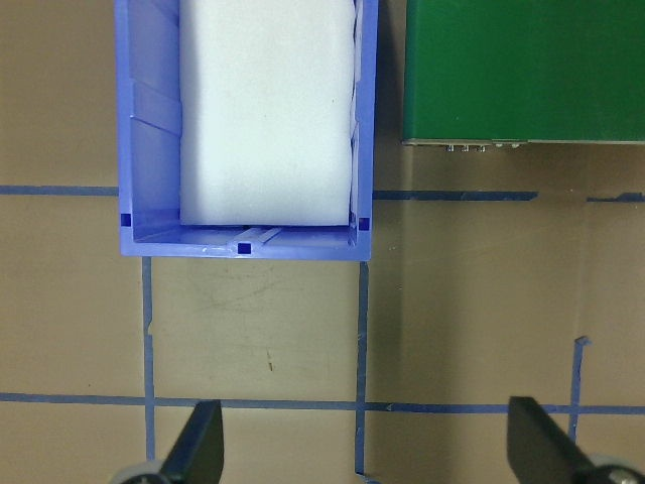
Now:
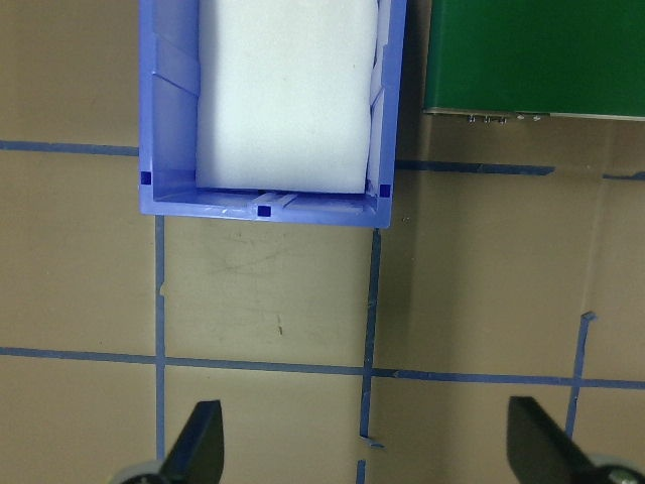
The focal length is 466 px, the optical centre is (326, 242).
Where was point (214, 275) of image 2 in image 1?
[201, 312]
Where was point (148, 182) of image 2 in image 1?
[128, 223]
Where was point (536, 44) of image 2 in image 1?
[509, 74]
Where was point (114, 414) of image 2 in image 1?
[103, 459]
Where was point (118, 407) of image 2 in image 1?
[107, 451]
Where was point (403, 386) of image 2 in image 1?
[398, 420]
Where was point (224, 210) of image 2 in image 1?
[204, 248]
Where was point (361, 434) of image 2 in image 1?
[356, 471]
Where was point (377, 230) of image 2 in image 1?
[363, 262]
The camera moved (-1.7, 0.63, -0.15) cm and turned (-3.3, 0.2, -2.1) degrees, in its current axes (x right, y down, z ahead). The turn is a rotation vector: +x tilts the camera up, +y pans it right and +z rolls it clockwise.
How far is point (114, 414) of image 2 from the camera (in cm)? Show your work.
Match in image 1: (103, 459)
Lens distortion: small
Corrected for the turn = (103, 459) rotated by (3.3, -0.2, 2.1) degrees = (99, 419)
Parallax in x = 99 - 114 = -15 px
Pixels from centre = 99 - 326 = -227 px
Depth = (focal length * move right - pixels from centre * move ahead) / parallax = (466 * (-1.7) - (-227) * (-0.15)) / (-15) = (-792.2 - 34.05) / (-15) = -826.25 / (-15) = 55.1 cm
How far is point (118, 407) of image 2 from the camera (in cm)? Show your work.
Match in image 1: (107, 451)
Lens distortion: small
Corrected for the turn = (107, 451) rotated by (3.3, -0.2, 2.1) degrees = (103, 412)
Parallax in x = 103 - 118 = -15 px
Pixels from centre = 103 - 326 = -223 px
Depth = (focal length * move right - pixels from centre * move ahead) / parallax = (466 * (-1.7) - (-223) * (-0.15)) / (-15) = (-792.2 - 33.45) / (-15) = -825.65 / (-15) = 55.0 cm
